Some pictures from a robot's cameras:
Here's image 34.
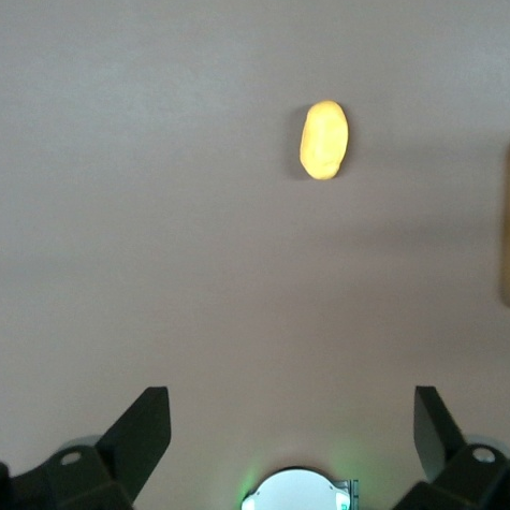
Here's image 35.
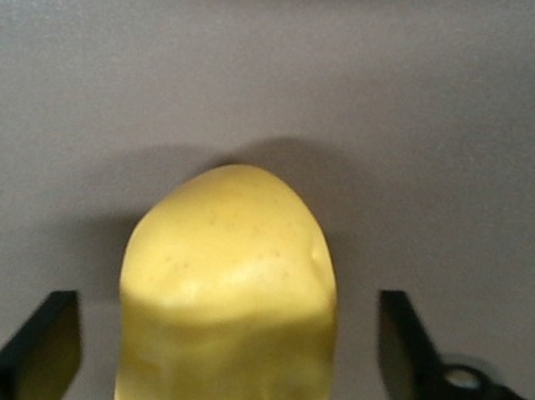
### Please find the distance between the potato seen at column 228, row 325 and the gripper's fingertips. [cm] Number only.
4.2

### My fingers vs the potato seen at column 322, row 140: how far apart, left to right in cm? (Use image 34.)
right by 1.4

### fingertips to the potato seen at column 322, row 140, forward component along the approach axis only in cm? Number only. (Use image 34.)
33.2

